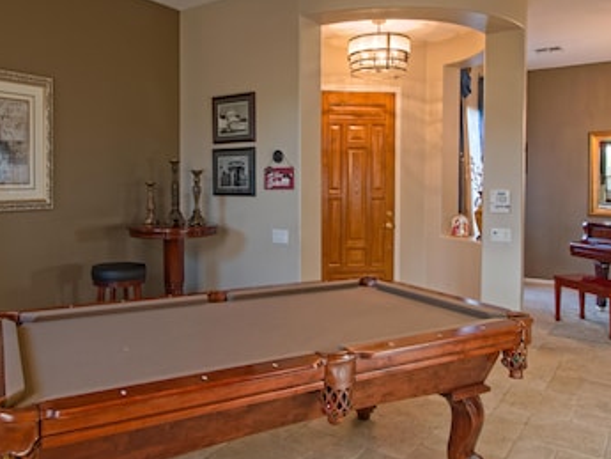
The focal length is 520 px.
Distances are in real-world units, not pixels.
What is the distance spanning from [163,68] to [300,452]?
348 centimetres

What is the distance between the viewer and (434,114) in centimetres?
600

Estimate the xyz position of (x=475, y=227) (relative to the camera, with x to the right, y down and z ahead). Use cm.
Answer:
(183, -3, 582)

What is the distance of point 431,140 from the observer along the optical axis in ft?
19.9

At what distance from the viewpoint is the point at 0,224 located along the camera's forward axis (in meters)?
3.56

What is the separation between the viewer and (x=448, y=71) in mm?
5876

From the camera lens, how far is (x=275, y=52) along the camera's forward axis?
4197mm

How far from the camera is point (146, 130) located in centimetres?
453

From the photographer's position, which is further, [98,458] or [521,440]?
[521,440]

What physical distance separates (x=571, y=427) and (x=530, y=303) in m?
3.29

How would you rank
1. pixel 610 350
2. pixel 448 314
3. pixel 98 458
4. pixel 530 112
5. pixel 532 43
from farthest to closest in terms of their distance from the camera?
pixel 530 112 → pixel 532 43 → pixel 610 350 → pixel 448 314 → pixel 98 458

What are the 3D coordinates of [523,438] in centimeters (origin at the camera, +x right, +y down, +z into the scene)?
(118, 113, 300)

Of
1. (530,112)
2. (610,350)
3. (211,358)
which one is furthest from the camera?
(530,112)

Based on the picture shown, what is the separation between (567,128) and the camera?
285 inches

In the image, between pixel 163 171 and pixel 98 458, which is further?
pixel 163 171

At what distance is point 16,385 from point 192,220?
2.99m

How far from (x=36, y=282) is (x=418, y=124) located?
4.31m

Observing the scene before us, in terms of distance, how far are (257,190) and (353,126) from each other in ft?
6.60

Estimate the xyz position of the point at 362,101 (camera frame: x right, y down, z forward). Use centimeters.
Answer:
(63, -147, 596)

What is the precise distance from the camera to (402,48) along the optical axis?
478 centimetres

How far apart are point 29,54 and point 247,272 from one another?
2.41 metres

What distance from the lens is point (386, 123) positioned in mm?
6031

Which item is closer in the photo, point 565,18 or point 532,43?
point 565,18
